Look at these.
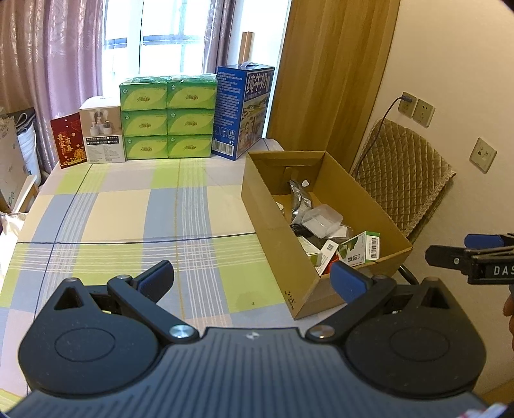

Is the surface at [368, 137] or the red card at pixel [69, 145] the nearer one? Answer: The red card at pixel [69, 145]
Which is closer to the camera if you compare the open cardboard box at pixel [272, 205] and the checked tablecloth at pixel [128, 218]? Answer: The open cardboard box
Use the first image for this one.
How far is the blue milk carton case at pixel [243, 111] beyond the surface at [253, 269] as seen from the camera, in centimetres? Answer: 19.4 centimetres
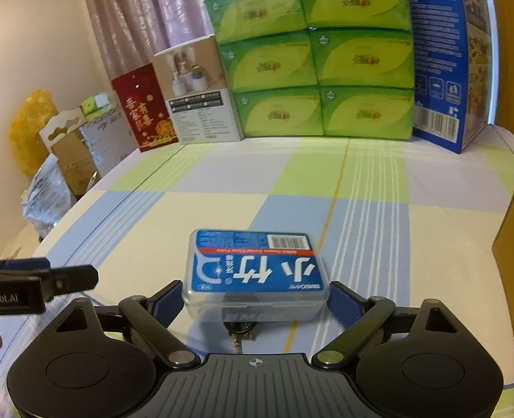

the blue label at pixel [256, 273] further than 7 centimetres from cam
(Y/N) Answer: Y
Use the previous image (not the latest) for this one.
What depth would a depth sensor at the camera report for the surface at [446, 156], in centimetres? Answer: 63.0 centimetres
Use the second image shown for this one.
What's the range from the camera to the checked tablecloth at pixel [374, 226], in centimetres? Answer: 20.2 centimetres
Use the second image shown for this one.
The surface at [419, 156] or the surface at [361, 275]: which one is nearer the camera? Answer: The surface at [361, 275]
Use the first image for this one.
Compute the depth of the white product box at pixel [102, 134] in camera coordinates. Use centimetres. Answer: 56.3 centimetres
